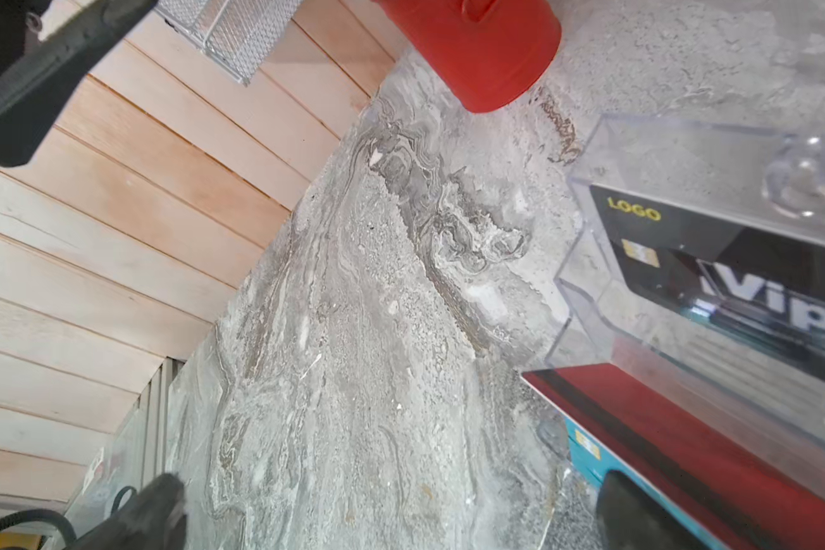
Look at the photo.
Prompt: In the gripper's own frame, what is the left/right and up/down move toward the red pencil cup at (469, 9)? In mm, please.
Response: 48 millimeters right; 99 millimeters up

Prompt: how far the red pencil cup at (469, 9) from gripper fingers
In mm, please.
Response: About 277 millimeters

